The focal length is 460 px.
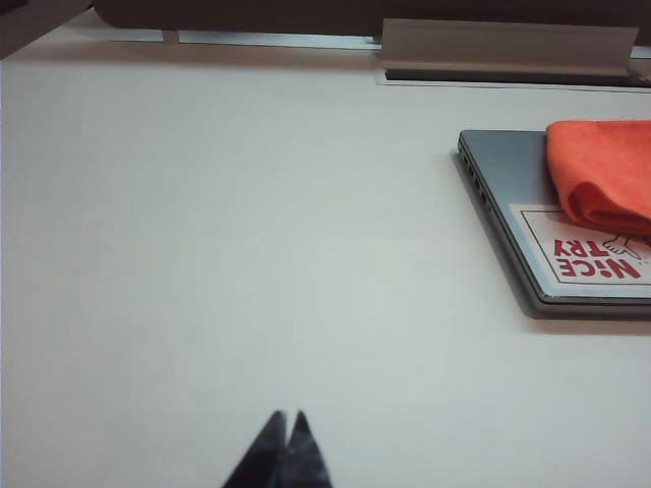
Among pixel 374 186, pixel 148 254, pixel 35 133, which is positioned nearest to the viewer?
pixel 148 254

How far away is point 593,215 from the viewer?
31.7 cm

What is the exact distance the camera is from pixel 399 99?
1.847ft

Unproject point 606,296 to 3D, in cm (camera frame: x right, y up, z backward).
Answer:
(15.9, -3.0, -27.1)

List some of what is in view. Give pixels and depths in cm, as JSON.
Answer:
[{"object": "laptop", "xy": [500, 178], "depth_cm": 37.4}, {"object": "sticker", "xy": [585, 255], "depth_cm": 29.9}, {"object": "rag", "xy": [600, 173], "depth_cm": 33.9}]

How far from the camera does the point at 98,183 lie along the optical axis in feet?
1.27

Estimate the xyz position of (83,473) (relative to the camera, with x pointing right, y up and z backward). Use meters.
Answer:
(-0.109, -0.099, -0.201)

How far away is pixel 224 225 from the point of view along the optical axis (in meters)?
0.35

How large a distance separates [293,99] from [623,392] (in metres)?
0.45

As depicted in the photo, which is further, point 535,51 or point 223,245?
point 535,51

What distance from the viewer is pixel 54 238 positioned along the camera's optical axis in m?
0.33

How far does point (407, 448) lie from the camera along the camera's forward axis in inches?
8.47

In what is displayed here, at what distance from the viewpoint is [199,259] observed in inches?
12.41

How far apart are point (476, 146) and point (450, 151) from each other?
0.142ft

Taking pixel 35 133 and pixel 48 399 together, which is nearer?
pixel 48 399

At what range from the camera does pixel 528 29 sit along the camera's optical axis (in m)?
0.66

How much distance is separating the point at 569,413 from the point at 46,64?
0.71 metres

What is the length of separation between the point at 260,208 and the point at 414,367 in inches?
7.12
